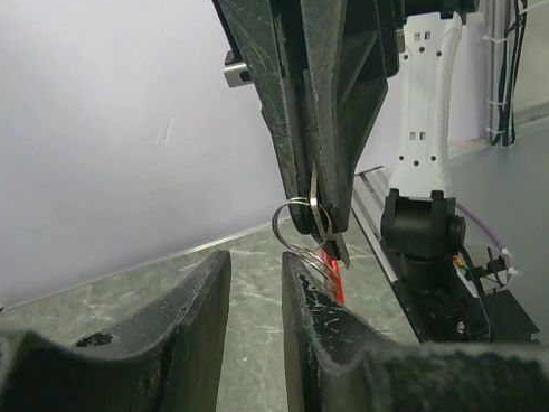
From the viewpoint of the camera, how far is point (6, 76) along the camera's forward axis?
0.633 meters

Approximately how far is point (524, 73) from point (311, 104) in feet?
2.600

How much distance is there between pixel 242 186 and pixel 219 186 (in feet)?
0.131

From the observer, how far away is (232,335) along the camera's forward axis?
59.8cm

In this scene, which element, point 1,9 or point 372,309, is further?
point 1,9

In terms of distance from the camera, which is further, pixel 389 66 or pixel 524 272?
pixel 524 272

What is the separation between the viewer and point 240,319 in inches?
24.27

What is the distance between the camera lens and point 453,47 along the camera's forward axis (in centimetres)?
45.3

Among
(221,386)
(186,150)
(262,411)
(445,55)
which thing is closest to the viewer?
(445,55)

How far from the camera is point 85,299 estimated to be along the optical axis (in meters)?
0.751

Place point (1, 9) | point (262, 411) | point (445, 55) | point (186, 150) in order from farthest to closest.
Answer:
1. point (186, 150)
2. point (1, 9)
3. point (262, 411)
4. point (445, 55)

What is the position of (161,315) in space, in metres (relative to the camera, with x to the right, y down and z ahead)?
(-0.025, 0.024, 0.096)

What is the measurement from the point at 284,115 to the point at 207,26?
22.08 inches

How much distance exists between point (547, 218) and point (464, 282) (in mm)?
173

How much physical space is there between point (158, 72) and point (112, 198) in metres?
0.242

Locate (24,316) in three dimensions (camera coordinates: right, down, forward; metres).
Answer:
(-0.441, 0.194, 0.760)

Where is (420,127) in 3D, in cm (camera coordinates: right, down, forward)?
(15.6, -8.4, 46.6)

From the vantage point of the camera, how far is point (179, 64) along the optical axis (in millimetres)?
659

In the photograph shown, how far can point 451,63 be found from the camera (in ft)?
1.508

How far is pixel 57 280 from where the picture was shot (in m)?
0.843

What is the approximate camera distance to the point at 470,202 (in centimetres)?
67.8

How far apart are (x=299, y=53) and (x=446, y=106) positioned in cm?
37.9

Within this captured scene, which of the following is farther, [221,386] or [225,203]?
[225,203]
